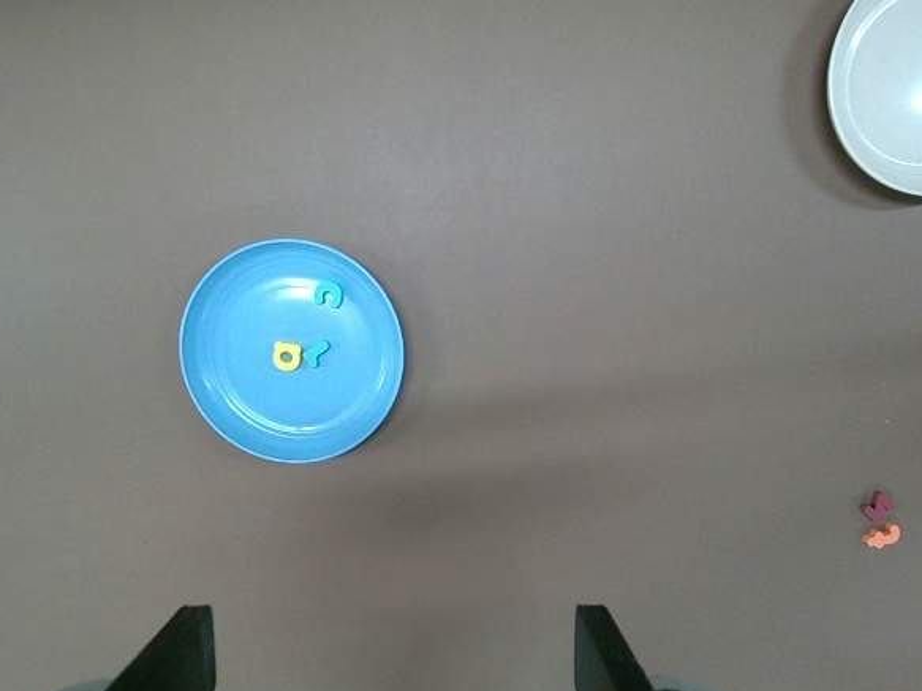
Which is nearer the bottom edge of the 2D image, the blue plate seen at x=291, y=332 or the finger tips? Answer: the finger tips
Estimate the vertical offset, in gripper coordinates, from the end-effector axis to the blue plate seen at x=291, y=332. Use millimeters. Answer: 76 up
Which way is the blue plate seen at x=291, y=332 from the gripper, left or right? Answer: left
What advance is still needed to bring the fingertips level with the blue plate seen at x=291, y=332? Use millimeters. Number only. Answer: 393
